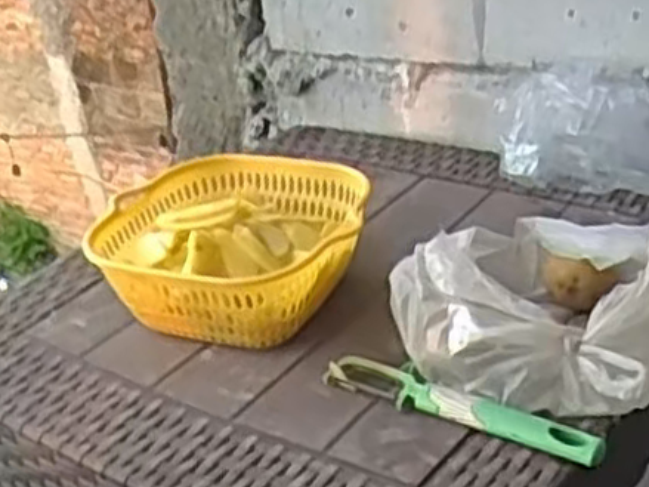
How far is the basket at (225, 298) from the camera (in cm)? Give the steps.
Opposite edges: (80, 245), (358, 245)
Actual size: about 19.2 cm
Size in pixels = 358 - 80 = 278 px
Focal length: about 1040 px
Distance from the camera = focal length * actual size / size in pixels = 1040 * 19.2 / 278 = 71.8 cm
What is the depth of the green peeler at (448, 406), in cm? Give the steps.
Opposite edges: (332, 361), (602, 459)
Actual size: about 16.6 cm
Size in pixels = sqrt((602 - 332)^2 + (459 - 361)^2) = 287 px
Distance from the camera = focal length * actual size / size in pixels = 1040 * 16.6 / 287 = 60.2 cm
